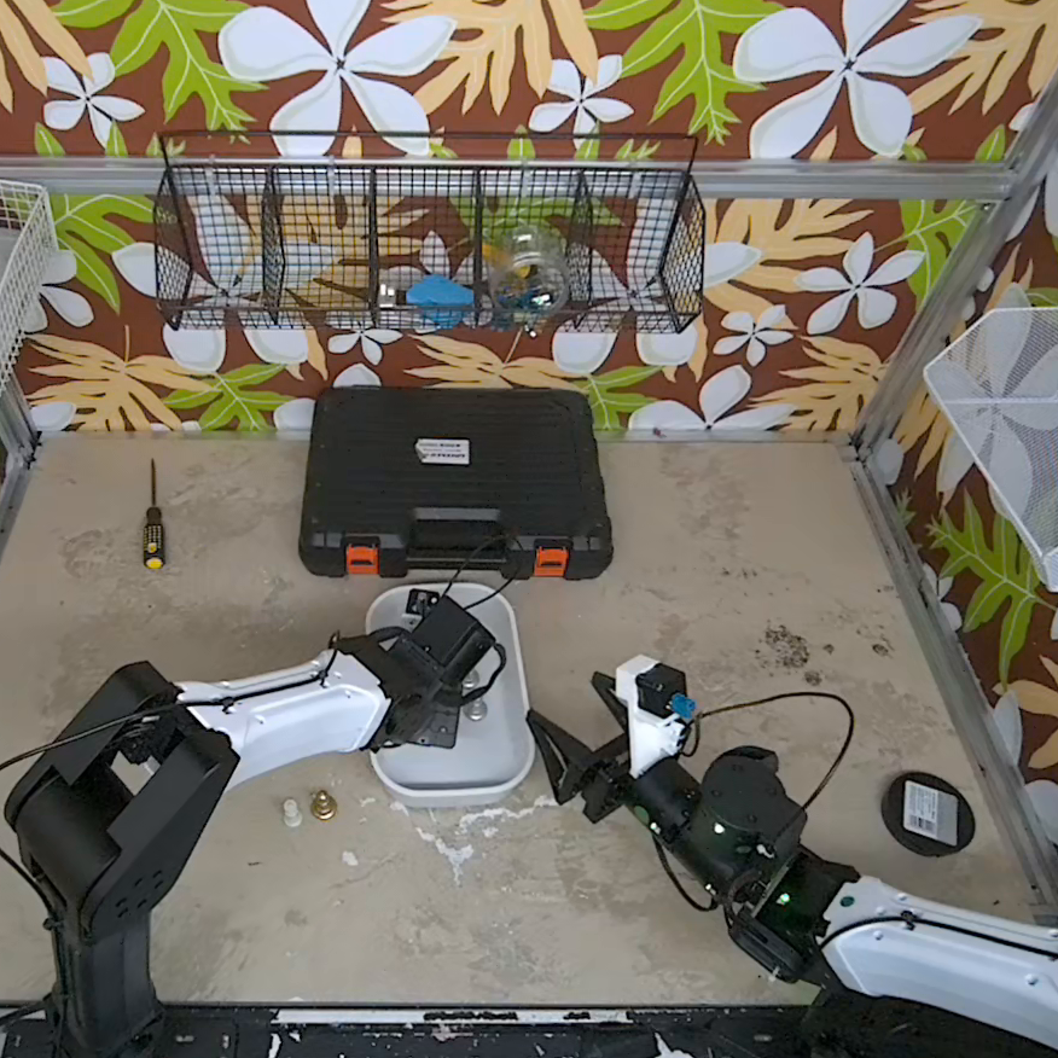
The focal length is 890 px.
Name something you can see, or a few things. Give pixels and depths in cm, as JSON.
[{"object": "black tool case", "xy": [414, 478], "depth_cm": 110.3}, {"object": "yellow black screwdriver", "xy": [153, 524], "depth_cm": 111.2}]
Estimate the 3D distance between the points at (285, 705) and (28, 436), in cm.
84.6
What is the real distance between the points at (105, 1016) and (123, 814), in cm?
22.8
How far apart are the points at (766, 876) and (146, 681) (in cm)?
45.3
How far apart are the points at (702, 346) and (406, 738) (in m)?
0.72
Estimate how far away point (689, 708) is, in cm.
66.3
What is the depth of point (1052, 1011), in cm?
47.8
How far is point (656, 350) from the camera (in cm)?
116.5
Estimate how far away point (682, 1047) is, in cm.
77.1
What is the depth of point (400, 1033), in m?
0.78
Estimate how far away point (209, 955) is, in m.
0.82
